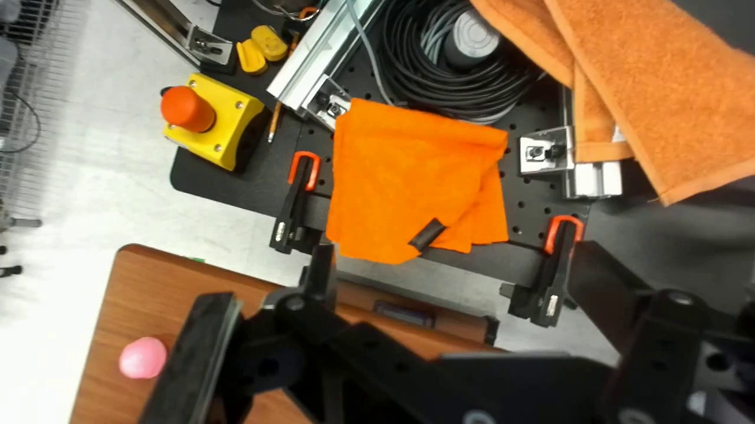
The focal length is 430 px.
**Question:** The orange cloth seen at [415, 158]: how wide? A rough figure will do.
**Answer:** That'd be about 17 cm.

